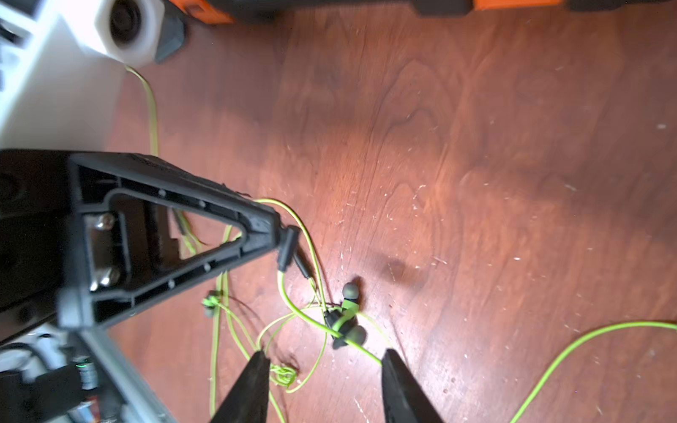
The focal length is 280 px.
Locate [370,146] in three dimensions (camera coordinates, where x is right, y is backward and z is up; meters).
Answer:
(0.022, -0.198, 0.042)

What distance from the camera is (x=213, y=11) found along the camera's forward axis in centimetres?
21.5

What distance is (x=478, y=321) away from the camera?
171mm

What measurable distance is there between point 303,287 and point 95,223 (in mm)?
147

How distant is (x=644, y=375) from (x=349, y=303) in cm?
14.8

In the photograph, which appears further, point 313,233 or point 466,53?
point 313,233

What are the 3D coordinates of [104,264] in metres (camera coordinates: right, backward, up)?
(-0.103, -0.121, -0.022)

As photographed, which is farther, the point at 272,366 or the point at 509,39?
the point at 272,366

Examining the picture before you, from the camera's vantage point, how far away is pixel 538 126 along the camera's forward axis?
0.152m

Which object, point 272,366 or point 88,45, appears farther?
point 272,366

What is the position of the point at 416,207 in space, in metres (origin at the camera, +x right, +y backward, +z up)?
(0.050, -0.185, 0.003)

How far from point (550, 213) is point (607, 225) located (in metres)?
0.022

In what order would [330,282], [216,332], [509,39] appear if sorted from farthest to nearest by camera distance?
[216,332], [330,282], [509,39]

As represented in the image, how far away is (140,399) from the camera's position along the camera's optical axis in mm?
373

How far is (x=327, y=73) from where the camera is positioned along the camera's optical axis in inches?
8.36

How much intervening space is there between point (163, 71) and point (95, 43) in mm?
235

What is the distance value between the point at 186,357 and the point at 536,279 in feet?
1.123

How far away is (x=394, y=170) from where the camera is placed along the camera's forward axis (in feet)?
0.626

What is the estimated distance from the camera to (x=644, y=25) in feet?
0.433

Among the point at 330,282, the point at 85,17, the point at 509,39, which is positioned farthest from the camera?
the point at 330,282

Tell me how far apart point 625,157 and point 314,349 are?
0.718 ft

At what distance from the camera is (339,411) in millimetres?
222

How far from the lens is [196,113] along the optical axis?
289 mm
